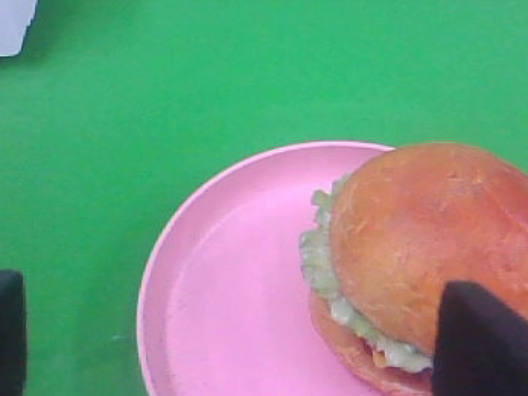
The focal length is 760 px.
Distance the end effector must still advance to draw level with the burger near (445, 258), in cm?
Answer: Roughly 16.7 cm.
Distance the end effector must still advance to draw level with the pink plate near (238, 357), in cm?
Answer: Roughly 21.3 cm.
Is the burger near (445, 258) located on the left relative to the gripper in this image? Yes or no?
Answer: No
